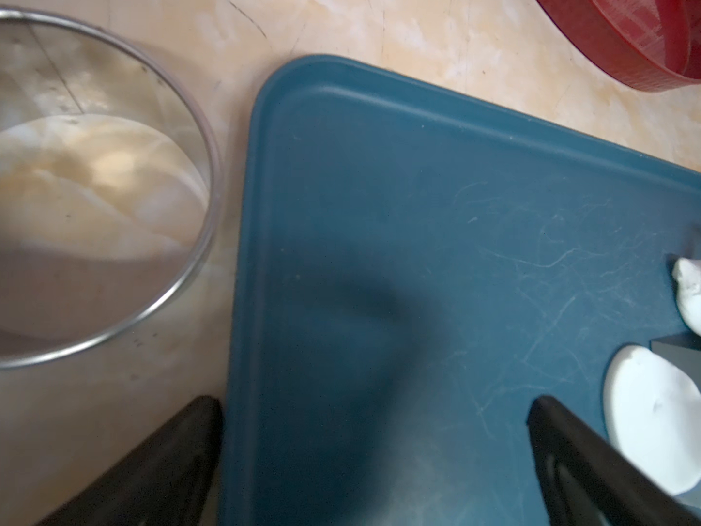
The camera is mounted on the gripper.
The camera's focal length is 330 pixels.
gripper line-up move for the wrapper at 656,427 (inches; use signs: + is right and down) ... +5.6, +2.6
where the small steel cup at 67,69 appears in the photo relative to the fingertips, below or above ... above
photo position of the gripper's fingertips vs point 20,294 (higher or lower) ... lower
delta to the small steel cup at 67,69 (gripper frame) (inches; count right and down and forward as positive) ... -3.0, -3.3, +1.1
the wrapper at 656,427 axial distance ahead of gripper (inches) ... 1.6
